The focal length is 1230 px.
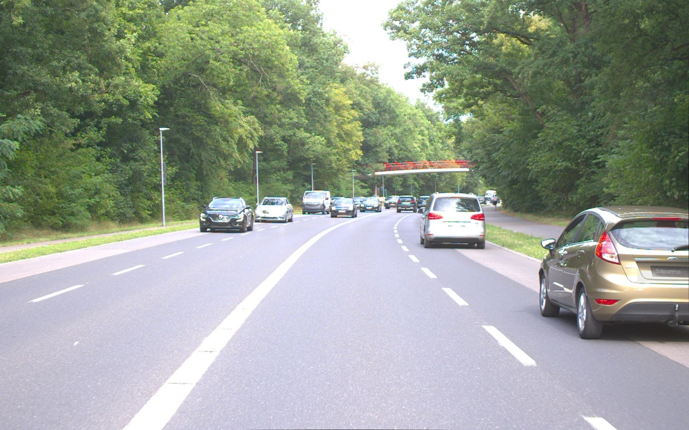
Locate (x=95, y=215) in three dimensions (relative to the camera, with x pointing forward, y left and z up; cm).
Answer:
(5465, 1098, -21)

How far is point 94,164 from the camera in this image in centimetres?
5508

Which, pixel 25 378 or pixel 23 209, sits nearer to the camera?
pixel 25 378

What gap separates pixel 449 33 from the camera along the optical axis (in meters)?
71.5

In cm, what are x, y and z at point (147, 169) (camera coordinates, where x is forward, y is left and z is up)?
(6760, 1073, 226)

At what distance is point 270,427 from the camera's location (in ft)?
26.8

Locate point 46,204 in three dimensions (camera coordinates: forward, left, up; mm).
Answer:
(52831, 12686, 271)

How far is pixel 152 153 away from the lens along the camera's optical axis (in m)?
67.4

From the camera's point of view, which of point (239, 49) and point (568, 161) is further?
point (239, 49)

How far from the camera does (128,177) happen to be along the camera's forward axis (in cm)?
6575

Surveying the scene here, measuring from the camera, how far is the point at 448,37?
74578 millimetres

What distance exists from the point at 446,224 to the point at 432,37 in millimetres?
40036

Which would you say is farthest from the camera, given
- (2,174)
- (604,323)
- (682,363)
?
(2,174)

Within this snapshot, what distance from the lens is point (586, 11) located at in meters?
67.6

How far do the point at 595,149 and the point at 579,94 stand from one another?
1162cm

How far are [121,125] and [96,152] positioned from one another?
926cm

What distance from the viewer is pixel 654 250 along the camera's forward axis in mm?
12215

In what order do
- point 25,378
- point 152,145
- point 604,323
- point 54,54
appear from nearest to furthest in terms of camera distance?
point 25,378, point 604,323, point 54,54, point 152,145

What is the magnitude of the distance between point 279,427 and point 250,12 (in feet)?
214

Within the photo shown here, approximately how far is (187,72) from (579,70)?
77.0 ft

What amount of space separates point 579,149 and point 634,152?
8636 mm

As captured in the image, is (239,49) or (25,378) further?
(239,49)

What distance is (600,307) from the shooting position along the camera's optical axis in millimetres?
13007
